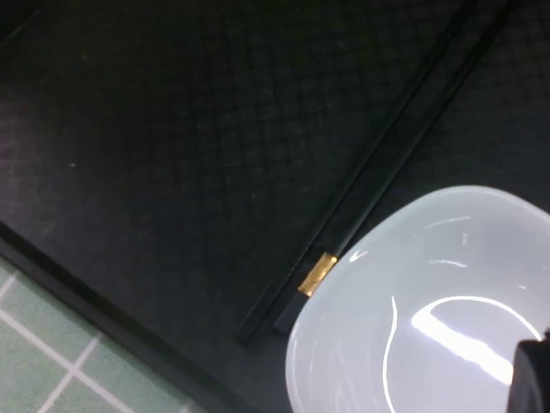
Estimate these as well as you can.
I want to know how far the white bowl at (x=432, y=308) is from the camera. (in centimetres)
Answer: 23.3 centimetres
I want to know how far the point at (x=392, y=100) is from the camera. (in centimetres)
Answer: 29.0 centimetres
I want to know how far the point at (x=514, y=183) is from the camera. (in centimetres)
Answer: 26.4 centimetres
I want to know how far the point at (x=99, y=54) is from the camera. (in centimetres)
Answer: 32.3 centimetres
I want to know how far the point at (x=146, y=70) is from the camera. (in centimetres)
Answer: 31.5 centimetres
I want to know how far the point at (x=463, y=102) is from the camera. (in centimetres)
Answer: 28.4 centimetres
